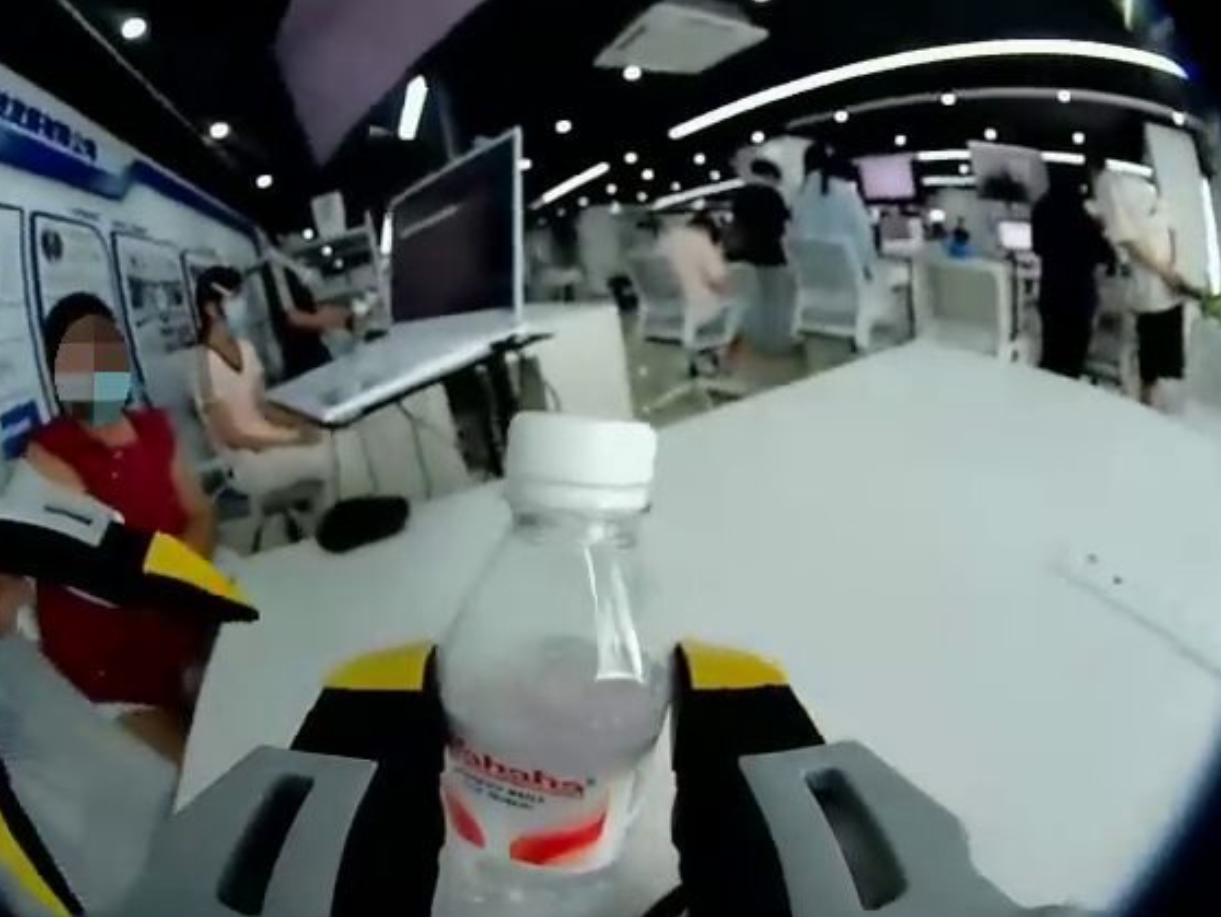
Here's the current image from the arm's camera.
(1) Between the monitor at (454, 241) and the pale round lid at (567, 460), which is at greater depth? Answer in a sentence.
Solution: Checking the monitor at (454, 241) against the pale round lid at (567, 460), the farther from the camera turns out to be the monitor.
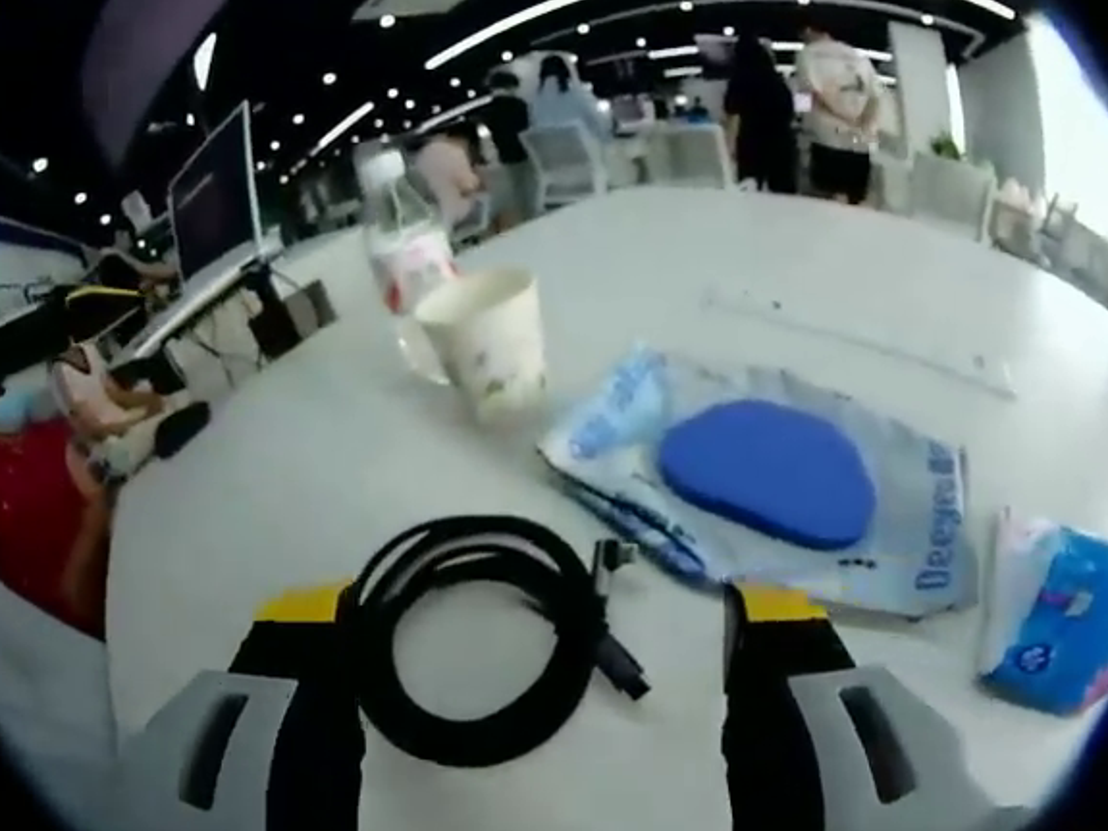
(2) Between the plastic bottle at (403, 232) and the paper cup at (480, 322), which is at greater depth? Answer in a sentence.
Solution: Checking the plastic bottle at (403, 232) against the paper cup at (480, 322), the farther from the camera turns out to be the plastic bottle.
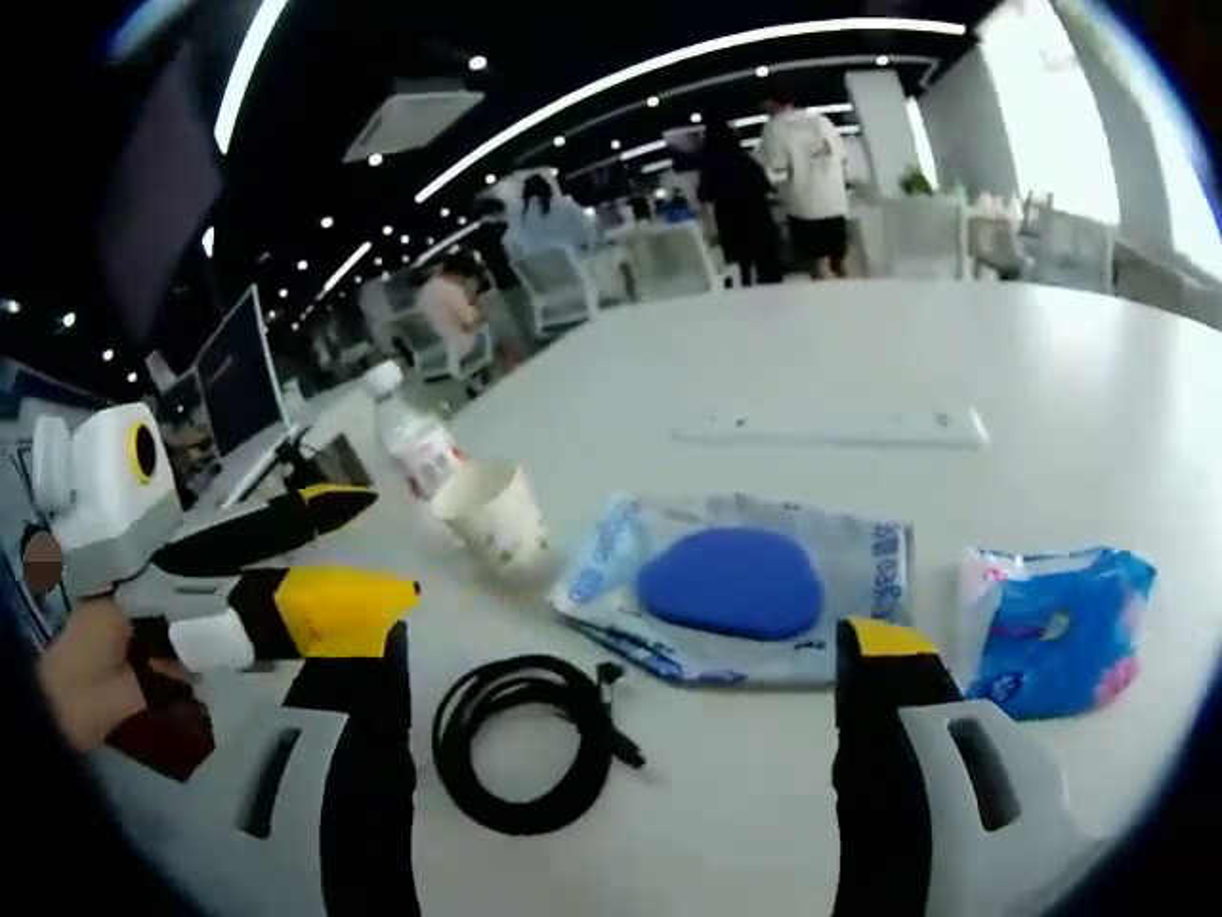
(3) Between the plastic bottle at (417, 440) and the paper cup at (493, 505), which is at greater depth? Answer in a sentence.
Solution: Checking the plastic bottle at (417, 440) against the paper cup at (493, 505), the farther from the camera turns out to be the plastic bottle.
